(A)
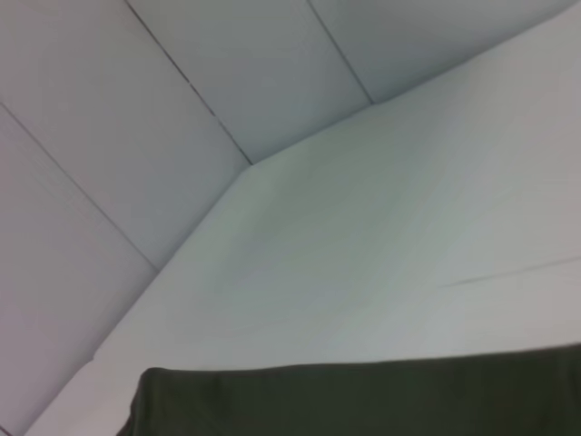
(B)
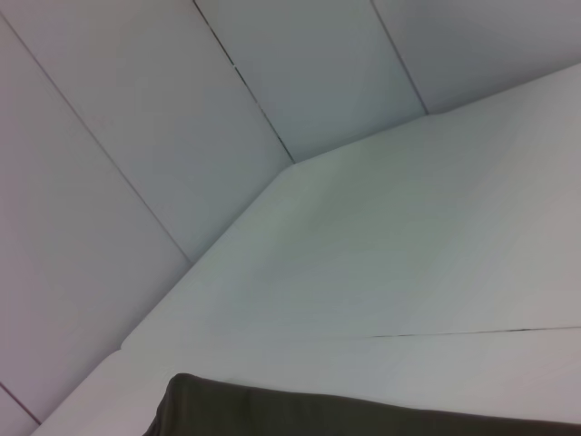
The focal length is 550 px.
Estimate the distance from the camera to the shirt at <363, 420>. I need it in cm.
about 46.2 centimeters
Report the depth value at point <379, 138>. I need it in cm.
about 109.4 centimeters
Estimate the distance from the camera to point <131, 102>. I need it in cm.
about 105.8 centimeters
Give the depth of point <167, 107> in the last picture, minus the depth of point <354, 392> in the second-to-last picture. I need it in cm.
65.9 centimeters
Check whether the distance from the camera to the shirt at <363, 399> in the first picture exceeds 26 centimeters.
yes
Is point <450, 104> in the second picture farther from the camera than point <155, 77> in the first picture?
no
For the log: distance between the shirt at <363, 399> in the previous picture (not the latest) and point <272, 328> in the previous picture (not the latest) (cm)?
about 20.9 centimeters
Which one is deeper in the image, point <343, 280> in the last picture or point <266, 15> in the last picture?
point <266, 15> in the last picture
